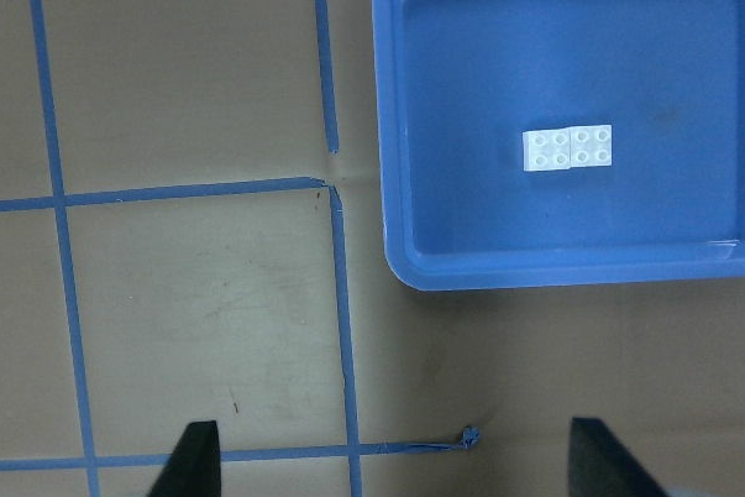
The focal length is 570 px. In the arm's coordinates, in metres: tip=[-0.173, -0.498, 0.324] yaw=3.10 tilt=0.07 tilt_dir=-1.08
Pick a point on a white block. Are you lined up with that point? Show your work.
White block: pixel (545, 148)
Where the gripper would land: (384, 264)
Gap right in the image ≈ 0.130 m
Gap up in the image ≈ 0.093 m
Image right, in the arm's axes = (cos(yaw), sin(yaw)) = (cos(3.10), sin(3.10)) = (-0.999, 0.042)
Image up, in the arm's axes = (-sin(yaw), cos(yaw)) = (-0.042, -0.999)
Move = gap right × image right + gap up × image up = 0.130 × (-0.999, 0.042) + 0.093 × (-0.042, -0.999) = (-0.134, -0.087) m
Goal = tip + move = (-0.173, -0.498) + (-0.134, -0.087) = (-0.307, -0.585) m
Distance to move = √((-0.134)² + (-0.087)²) = 0.160 m
Lined up (within 0.02 m)? 0.160 ≥ 0.02, so no
